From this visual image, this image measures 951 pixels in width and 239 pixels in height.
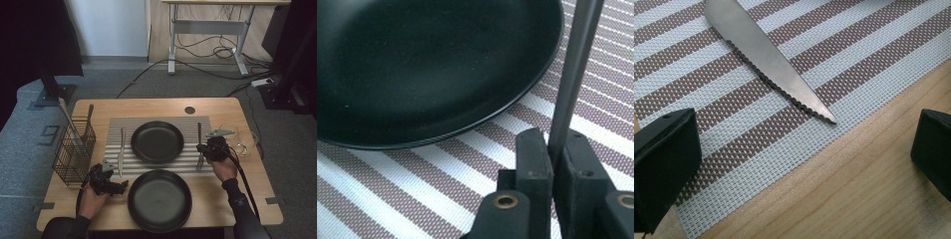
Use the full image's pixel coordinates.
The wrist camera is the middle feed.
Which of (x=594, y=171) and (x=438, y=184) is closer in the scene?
(x=594, y=171)

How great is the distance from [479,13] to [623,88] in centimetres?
13.1

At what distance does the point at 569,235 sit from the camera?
75 millimetres

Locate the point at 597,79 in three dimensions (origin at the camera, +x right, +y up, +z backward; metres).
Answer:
(0.087, 0.029, -0.207)

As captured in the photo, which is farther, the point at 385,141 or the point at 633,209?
the point at 385,141

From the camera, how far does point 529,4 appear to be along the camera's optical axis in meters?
0.238

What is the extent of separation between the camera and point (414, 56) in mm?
241

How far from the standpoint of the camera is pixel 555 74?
0.711 feet

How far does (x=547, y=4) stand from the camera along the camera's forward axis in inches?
8.83

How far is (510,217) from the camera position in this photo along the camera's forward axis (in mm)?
64

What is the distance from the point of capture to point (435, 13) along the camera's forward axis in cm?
26.6

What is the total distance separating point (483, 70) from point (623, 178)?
0.119 meters

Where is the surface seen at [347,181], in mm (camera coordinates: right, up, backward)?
(-78, -39, -200)

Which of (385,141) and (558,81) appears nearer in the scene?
(385,141)

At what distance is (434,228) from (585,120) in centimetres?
11.4

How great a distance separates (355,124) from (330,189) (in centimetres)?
4.3

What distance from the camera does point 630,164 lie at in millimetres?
168
